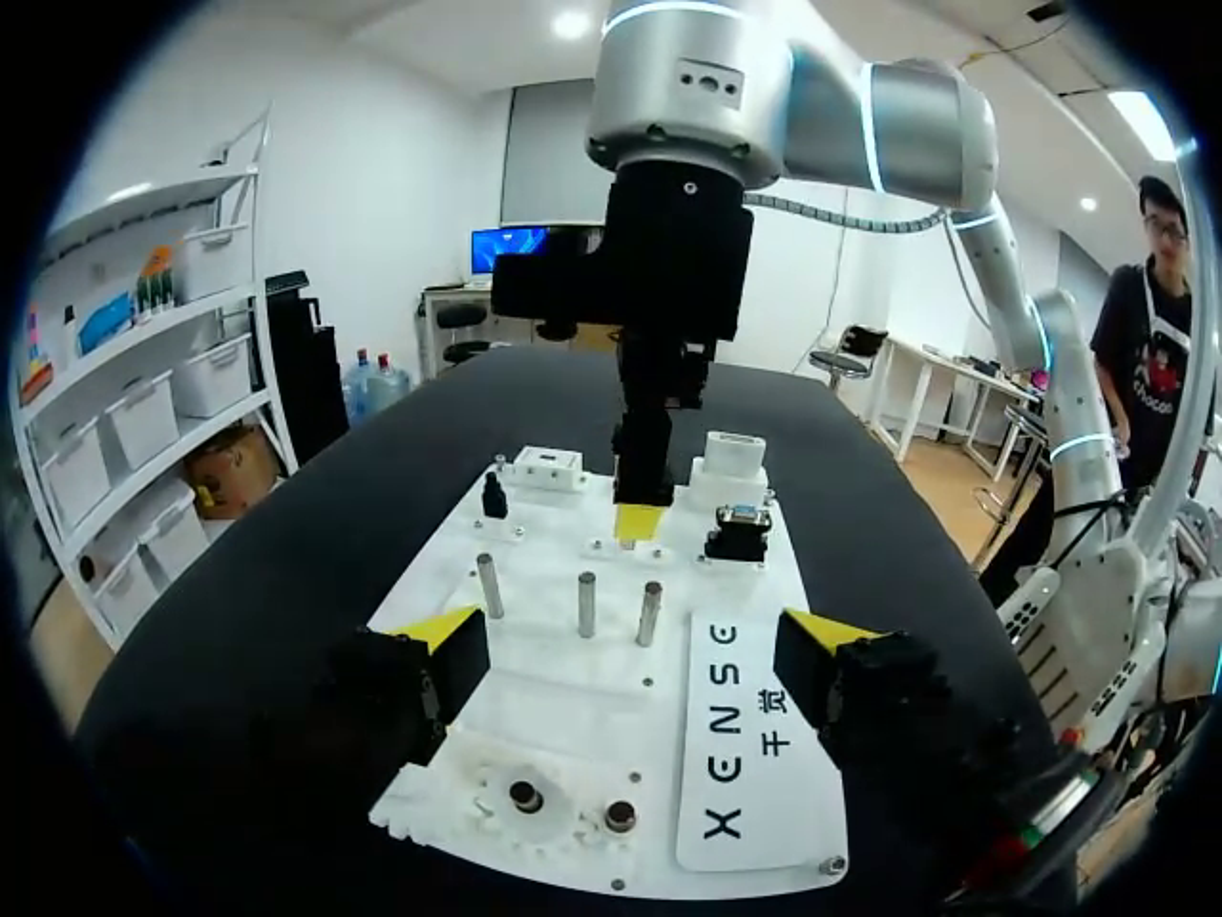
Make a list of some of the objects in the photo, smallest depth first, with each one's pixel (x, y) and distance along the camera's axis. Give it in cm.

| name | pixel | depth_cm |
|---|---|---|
| white plastic board | [617, 738] | 14.7 |
| metal peg | [652, 595] | 17.2 |
| metal peg | [587, 579] | 17.6 |
| metal peg | [485, 566] | 18.2 |
| small black plug | [493, 499] | 25.5 |
| white connector block | [726, 455] | 29.8 |
| white connector block | [533, 467] | 31.8 |
| black stool | [858, 348] | 189.7 |
| black stool | [453, 318] | 194.7 |
| computer monitor | [489, 245] | 259.5 |

